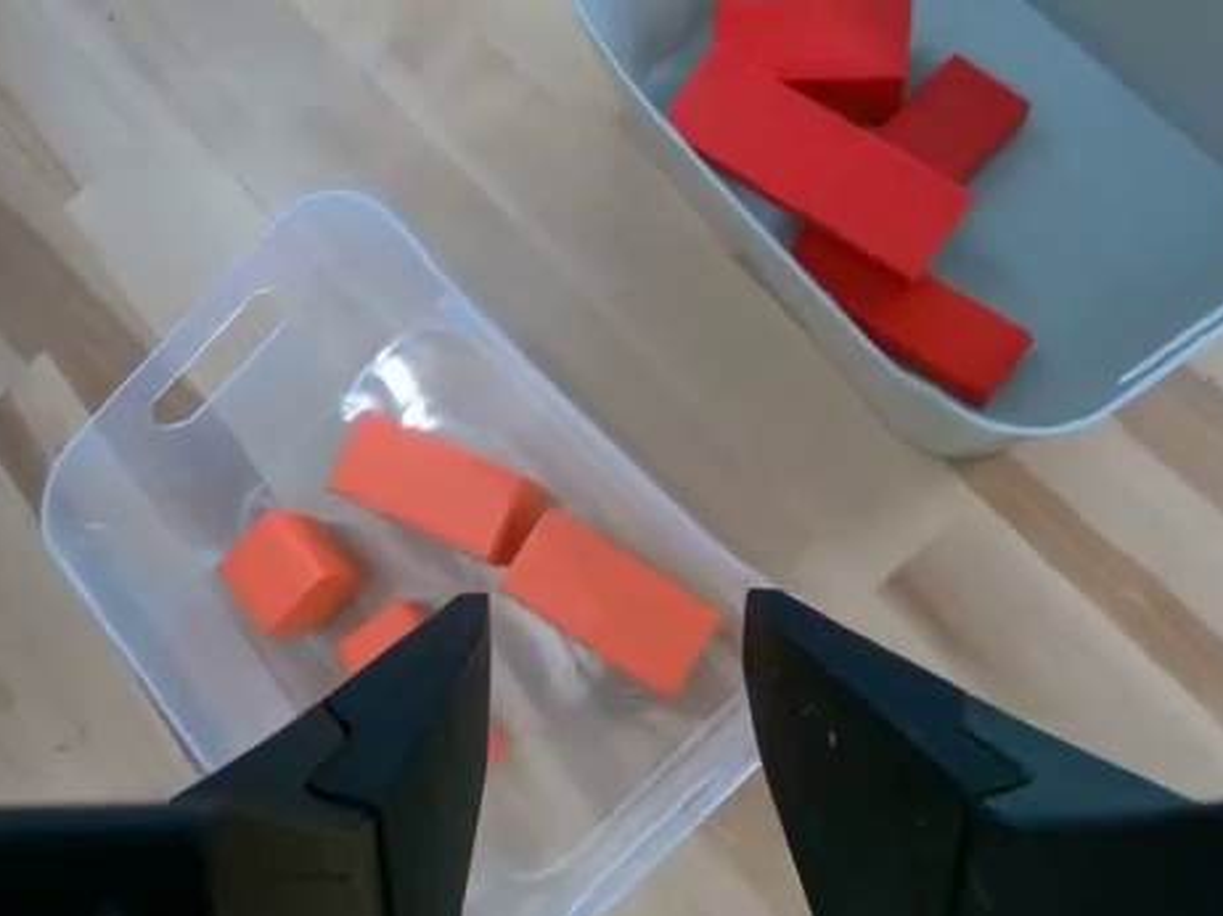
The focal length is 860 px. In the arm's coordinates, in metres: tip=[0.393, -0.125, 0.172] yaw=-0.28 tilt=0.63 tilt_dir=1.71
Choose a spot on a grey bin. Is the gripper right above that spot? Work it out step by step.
Grey bin: pixel (1179, 186)
Spot straight below the gripper: (733, 649)
Offset right in the image: about 0.144 m
Offset up in the image: about 0.143 m
Image right, in the arm's axes = (cos(yaw), sin(yaw)) = (cos(-0.28), sin(-0.28)) = (0.961, -0.276)
Image up, in the arm's axes = (-sin(yaw), cos(yaw)) = (0.276, 0.961)
Move = offset right * image right + offset up * image up = 0.144 * (0.961, -0.276) + 0.143 * (0.276, 0.961) = (0.178, 0.098) m
Goal = tip + move = (0.393, -0.125) + (0.178, 0.098) = (0.571, -0.027) m
Length of the move = sqrt(0.178^2 + 0.098^2) = 0.203 m
Lined up (within 0.02 m)? 0.203 >= 0.02, so no
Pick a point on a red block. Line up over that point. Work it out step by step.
Red block: pixel (821, 168)
Spot straight below the gripper: (733, 649)
Offset right in the image: about 0.035 m
Offset up in the image: about 0.141 m
Image right, in the arm's axes = (cos(yaw), sin(yaw)) = (cos(-0.28), sin(-0.28)) = (0.961, -0.276)
Image up, in the arm's axes = (-sin(yaw), cos(yaw)) = (0.276, 0.961)
Move = offset right * image right + offset up * image up = 0.035 * (0.961, -0.276) + 0.141 * (0.276, 0.961) = (0.073, 0.126) m
Goal = tip + move = (0.393, -0.125) + (0.073, 0.126) = (0.466, 0.001) m
Length of the move = sqrt(0.073^2 + 0.126^2) = 0.146 m
Lined up already (within 0.02 m)? 0.146 >= 0.02, so no
